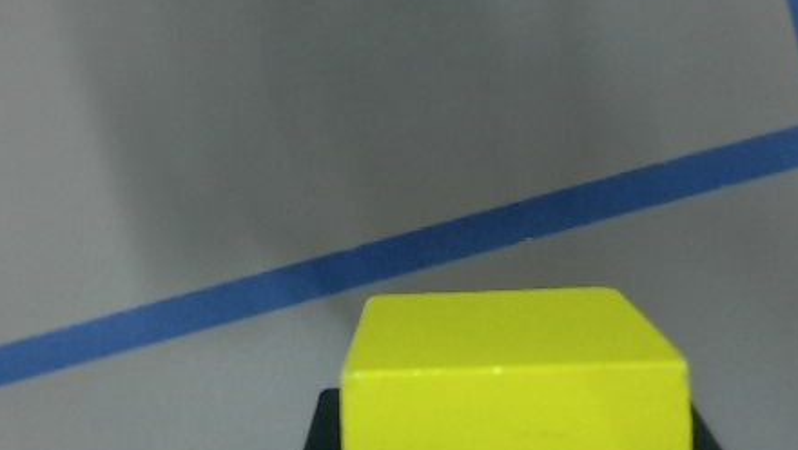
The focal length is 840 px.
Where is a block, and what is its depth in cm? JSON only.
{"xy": [517, 423], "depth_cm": 12.3}
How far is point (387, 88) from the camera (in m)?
0.206
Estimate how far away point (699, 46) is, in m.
0.205
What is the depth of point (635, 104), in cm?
20.5
